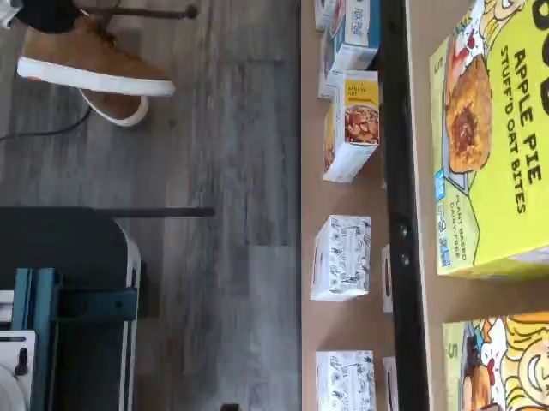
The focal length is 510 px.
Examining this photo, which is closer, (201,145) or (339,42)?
(339,42)

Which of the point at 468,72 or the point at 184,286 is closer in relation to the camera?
the point at 468,72

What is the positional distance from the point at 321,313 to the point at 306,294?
1.73 inches

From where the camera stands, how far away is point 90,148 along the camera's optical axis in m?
1.080

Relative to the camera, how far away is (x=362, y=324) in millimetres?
962

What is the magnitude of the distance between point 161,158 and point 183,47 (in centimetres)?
26.6

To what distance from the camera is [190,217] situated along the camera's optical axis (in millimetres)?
1056

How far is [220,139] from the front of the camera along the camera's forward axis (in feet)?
3.601

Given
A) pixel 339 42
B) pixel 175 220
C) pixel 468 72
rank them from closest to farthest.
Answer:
pixel 468 72 < pixel 339 42 < pixel 175 220

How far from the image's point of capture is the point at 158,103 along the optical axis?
1.110 metres

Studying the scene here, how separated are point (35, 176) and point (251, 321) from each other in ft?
1.739

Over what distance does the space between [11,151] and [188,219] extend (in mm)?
391

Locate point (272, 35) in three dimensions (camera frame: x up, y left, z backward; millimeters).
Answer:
(407, 21, -1177)

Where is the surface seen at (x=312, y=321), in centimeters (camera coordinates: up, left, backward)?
(-19.7, -5.7, -95.2)

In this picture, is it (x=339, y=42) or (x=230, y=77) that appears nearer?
(x=339, y=42)

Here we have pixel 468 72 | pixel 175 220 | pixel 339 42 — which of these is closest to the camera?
pixel 468 72

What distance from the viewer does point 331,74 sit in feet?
3.239

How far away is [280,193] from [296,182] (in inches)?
1.62

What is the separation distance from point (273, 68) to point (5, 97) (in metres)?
0.575

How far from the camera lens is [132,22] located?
1.163m

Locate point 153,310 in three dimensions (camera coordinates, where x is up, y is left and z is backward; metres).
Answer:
(-0.187, 0.252, -1.014)

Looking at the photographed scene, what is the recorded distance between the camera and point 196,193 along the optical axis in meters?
1.066

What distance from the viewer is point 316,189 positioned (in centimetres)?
102.5
